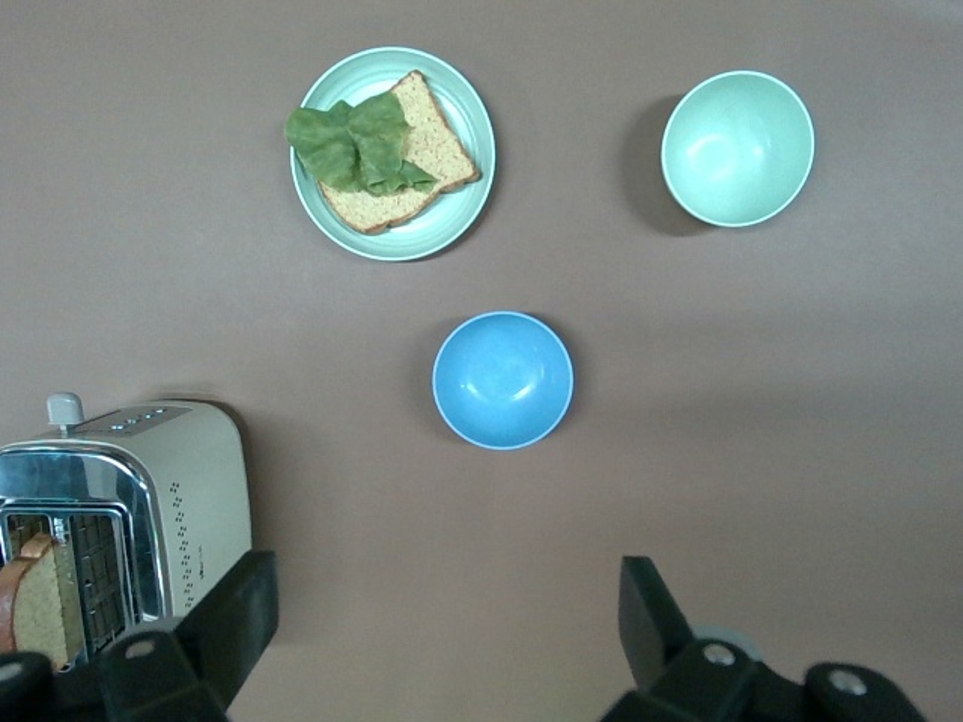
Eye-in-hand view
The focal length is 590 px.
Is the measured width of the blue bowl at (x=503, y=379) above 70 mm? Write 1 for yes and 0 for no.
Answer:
1
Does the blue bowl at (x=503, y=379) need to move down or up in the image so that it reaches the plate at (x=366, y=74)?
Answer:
up
